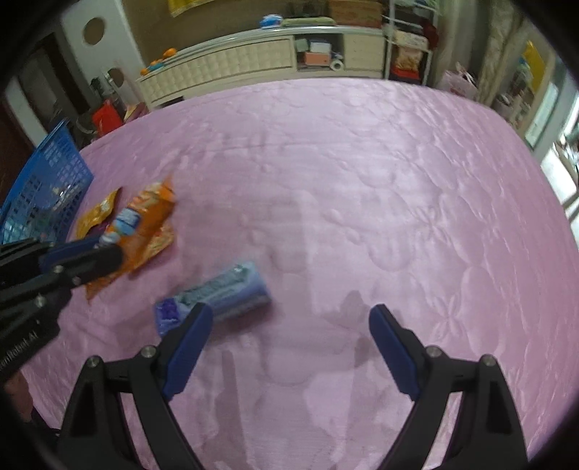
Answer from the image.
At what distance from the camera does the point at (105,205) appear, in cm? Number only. 19.0
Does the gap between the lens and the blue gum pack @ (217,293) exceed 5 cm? Yes
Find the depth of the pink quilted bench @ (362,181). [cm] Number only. 17.5
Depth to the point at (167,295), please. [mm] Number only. 146
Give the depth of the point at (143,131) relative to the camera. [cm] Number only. 28.7
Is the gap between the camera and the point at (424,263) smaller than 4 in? No
